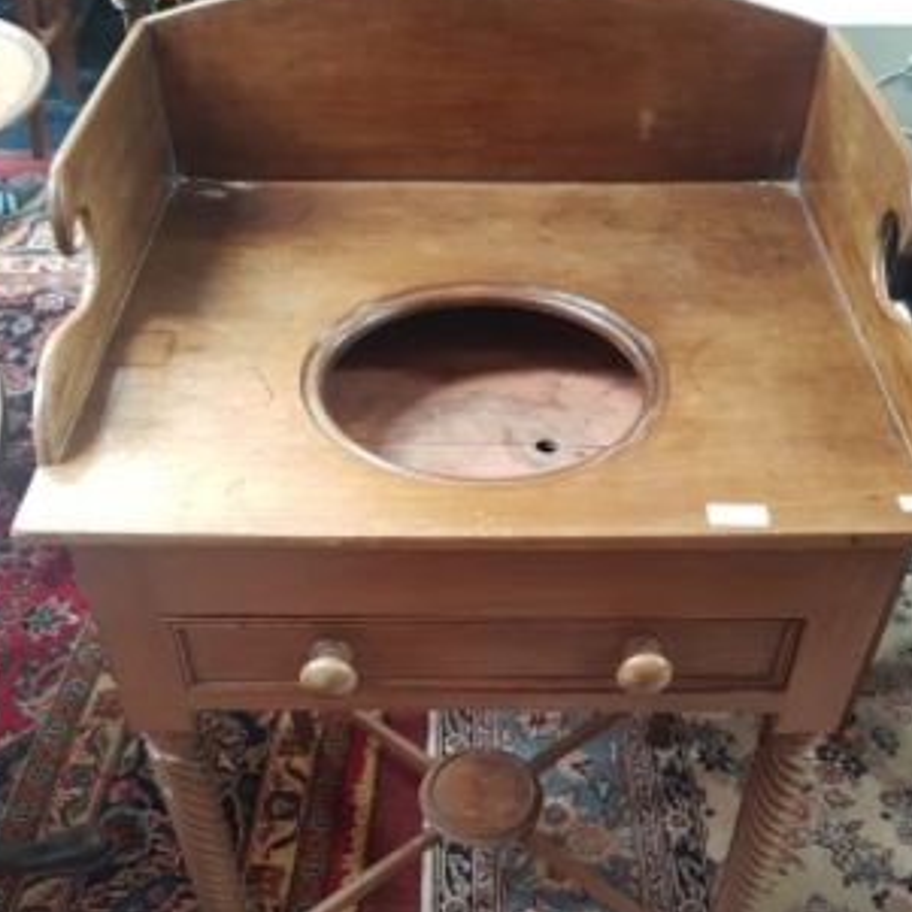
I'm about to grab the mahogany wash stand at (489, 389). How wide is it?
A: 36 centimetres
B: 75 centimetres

B

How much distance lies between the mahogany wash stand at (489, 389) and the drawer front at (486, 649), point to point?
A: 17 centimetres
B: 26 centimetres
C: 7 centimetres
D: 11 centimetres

B

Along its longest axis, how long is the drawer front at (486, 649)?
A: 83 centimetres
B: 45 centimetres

B

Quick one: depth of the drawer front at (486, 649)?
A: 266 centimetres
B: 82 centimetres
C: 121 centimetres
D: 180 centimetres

C

